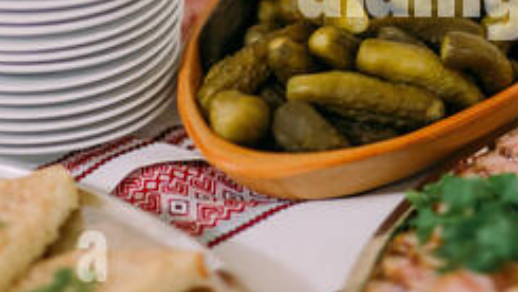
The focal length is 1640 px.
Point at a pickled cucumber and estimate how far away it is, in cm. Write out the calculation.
Position in the image: (366, 96)
Edges: (288, 83), (445, 108)
Size in the image = √((445 - 288)² + (108 - 83)²) = 159 px
True size ≈ 9.1 cm
Depth = focal length × true size / size in the image = 1640 × 9.1 / 159 = 93.9 cm
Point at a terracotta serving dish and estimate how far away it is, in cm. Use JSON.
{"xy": [360, 157], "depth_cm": 92.7}
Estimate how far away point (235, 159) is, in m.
0.92
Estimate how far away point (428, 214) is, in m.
0.86
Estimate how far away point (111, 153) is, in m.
0.99
